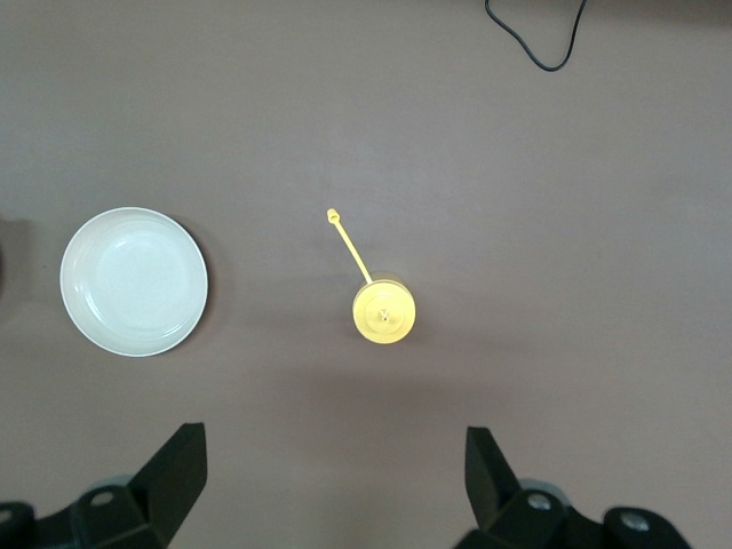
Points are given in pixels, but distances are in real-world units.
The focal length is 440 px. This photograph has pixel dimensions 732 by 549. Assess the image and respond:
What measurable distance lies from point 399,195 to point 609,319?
33.0 centimetres

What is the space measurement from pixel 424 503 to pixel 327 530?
0.471 ft

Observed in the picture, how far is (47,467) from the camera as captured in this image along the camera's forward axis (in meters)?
0.627

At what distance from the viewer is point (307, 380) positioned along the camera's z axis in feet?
2.000

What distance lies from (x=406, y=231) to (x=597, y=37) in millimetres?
353

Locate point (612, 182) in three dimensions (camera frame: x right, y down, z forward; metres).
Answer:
(0.323, -0.125, 0.583)

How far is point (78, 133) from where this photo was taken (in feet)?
1.945

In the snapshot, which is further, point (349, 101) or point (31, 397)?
point (31, 397)

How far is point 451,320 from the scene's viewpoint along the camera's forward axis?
600 millimetres

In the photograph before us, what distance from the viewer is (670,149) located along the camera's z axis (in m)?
0.578

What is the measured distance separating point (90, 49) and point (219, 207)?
26.9cm

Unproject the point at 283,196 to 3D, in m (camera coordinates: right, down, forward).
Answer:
(-0.115, -0.108, 0.593)

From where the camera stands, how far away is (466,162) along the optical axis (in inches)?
23.02

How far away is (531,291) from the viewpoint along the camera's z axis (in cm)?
59.5

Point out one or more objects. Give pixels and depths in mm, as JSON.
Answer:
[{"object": "yellow squeeze bottle", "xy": [384, 311], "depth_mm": 428}, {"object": "cream-white plate", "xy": [135, 281], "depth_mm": 599}]

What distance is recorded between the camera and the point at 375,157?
58.7cm
